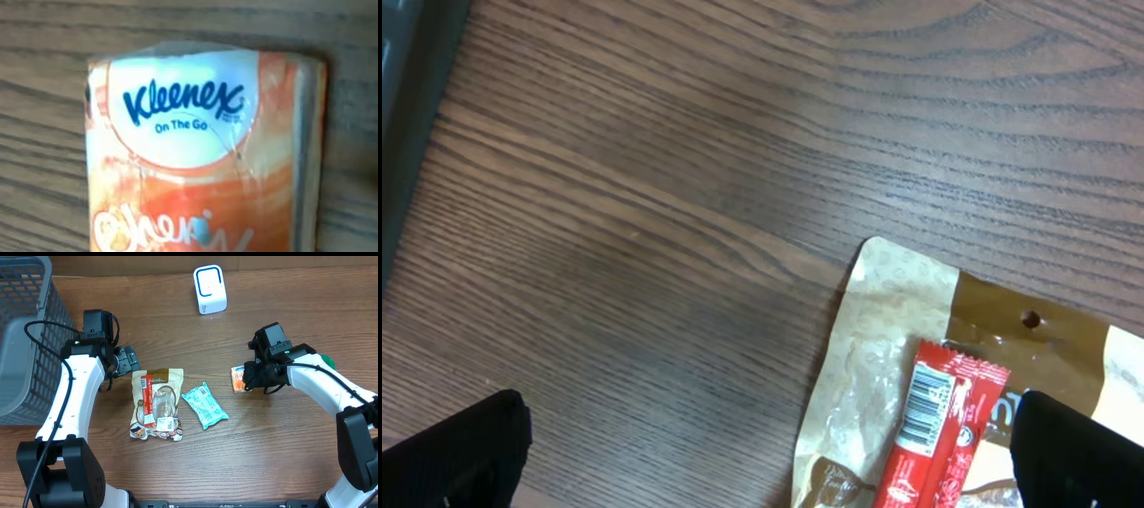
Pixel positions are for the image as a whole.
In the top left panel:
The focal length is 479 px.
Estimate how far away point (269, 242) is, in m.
0.104
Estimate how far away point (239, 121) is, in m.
0.099
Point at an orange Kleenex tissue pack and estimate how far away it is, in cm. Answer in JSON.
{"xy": [203, 210], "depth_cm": 10.4}
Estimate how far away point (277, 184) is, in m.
0.102
